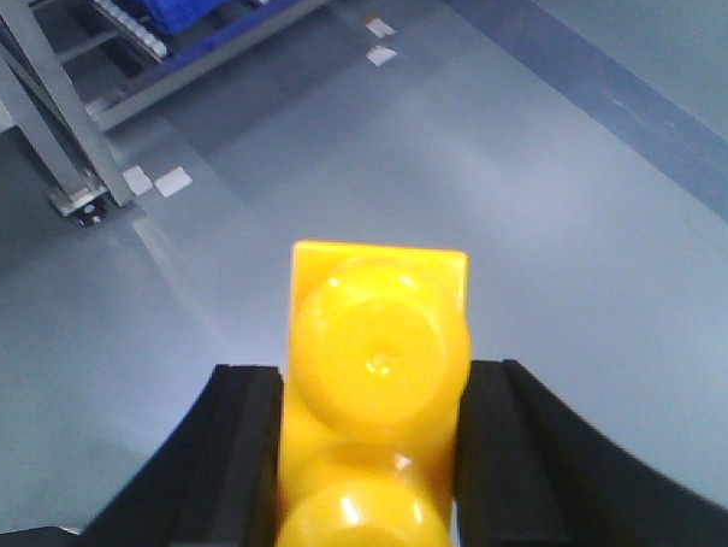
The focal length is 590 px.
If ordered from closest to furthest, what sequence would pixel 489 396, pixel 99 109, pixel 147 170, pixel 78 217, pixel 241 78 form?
1. pixel 489 396
2. pixel 99 109
3. pixel 78 217
4. pixel 147 170
5. pixel 241 78

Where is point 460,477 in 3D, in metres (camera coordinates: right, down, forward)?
(0.017, 0.037, 0.110)

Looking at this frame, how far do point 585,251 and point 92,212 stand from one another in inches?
39.59

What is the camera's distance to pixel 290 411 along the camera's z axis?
11.1 centimetres

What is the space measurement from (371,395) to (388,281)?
0.065 feet

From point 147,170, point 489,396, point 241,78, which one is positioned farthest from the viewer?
point 241,78

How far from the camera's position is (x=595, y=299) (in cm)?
122.1

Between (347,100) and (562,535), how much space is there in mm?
1391

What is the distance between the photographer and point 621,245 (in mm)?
1278

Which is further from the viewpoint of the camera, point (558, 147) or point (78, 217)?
point (558, 147)

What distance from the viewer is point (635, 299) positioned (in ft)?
4.02

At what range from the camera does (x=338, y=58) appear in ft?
4.77

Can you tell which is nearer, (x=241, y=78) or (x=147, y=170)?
(x=147, y=170)

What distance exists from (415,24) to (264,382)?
156.1 centimetres

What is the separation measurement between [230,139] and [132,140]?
0.21 meters

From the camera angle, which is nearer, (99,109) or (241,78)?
(99,109)

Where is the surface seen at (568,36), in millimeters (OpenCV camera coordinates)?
(530, -614, 1536)

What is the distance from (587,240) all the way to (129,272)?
3.096 feet

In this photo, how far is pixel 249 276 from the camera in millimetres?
1189

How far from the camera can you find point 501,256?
124.9 cm

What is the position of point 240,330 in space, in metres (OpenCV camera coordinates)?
(-0.235, 0.108, 1.141)

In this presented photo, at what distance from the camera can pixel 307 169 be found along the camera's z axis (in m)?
1.31

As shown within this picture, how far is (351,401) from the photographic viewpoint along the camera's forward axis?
10.1 cm
